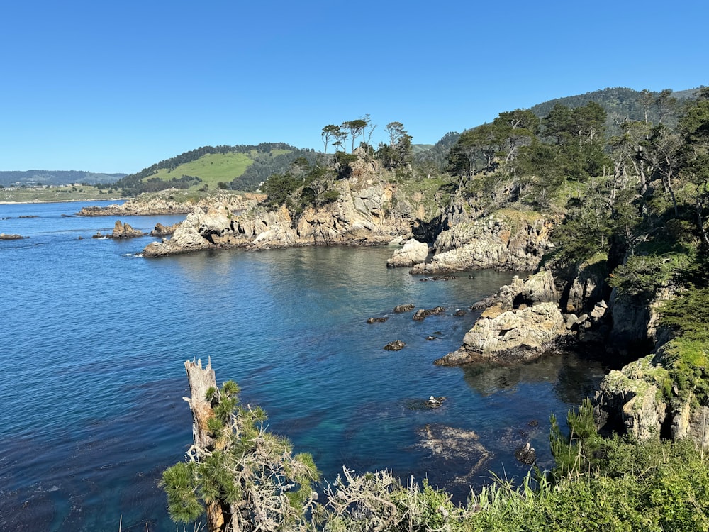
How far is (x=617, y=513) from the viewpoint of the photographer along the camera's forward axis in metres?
13.5

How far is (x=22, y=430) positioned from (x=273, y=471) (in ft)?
105

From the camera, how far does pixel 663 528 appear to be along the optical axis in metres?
12.9

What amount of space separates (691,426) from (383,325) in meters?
35.0

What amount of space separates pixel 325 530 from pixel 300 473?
412 cm

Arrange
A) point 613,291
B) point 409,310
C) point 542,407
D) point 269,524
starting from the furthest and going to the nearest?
point 409,310 > point 613,291 > point 542,407 > point 269,524

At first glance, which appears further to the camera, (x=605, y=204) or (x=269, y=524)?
(x=605, y=204)

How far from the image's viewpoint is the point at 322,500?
2552 cm

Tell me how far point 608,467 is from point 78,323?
214 ft

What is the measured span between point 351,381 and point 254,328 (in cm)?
2139

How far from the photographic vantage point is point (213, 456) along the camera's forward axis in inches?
486

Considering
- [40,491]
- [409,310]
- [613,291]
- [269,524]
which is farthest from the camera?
[409,310]

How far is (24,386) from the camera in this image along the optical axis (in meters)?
41.6

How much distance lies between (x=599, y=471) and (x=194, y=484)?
662 inches

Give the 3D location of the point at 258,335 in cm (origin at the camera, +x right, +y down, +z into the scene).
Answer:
(-1221, 879, 5500)

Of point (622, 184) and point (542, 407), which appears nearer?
point (542, 407)

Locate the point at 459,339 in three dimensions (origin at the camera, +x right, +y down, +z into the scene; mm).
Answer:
(12083, 8479, 50000)

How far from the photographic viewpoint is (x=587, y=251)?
5388 centimetres

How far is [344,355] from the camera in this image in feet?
156

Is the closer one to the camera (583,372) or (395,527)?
(395,527)

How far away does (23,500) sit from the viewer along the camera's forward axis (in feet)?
87.6

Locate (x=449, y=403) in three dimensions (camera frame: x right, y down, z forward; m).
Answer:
(7.94, 11.51, 36.31)

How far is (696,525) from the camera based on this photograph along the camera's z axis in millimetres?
11984
